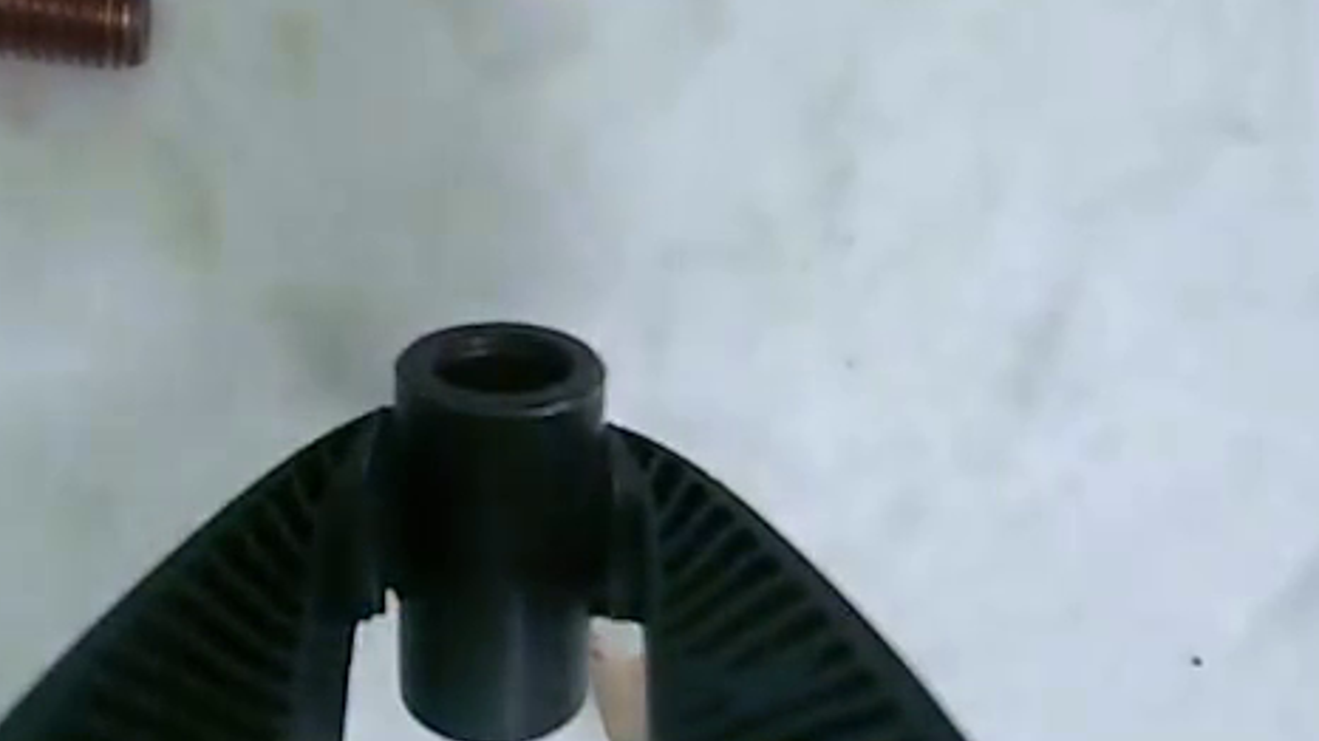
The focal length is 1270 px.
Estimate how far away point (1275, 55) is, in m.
0.152
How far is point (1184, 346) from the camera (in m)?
0.161
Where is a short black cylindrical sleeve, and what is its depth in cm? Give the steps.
Pixel: (496, 552)
Edges: (400, 534), (604, 534)
Apparent size = 604 - 400 = 204 px
Actual size ≈ 2.0 cm
Depth = focal length × actual size / apparent size = 1270 × 2.0 / 204 = 12.5 cm
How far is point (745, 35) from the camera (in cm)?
14.6
